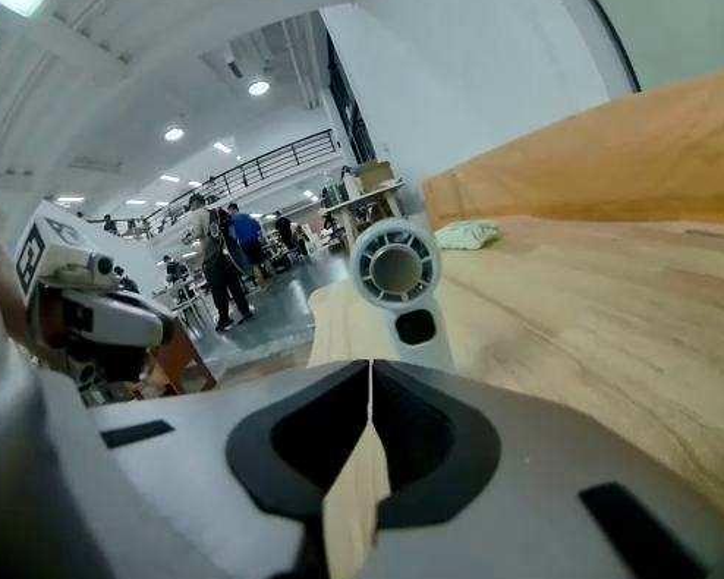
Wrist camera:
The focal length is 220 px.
Question: Do you think the point seen at x=396, y=274 or the spot at x=433, y=145 is closer to the camera?
Answer: point seen at x=396, y=274

Question: what is distance of the spot at x=570, y=274 to the camera
Give it in centimeters. Roughly is fine.
Answer: 27

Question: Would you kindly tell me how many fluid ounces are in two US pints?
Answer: Two US pints contain 32 US fluid ounces.

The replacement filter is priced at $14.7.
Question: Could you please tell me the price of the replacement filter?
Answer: $14.7

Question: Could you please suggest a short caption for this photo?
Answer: Gripper facing a hair dryer-like object

Question: How far back from the lens is the spot at x=416, y=128, in centimeters? Roughly is fine.
Answer: 120

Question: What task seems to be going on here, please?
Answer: Possibly reaching for the pale, round-ended object

Question: Distance of the spot at x=433, y=145 relative to the spot at x=444, y=241, in centimeters? Roughly is fine.
Answer: 89

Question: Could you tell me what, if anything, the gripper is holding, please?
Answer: Nothing that can be clearly seen

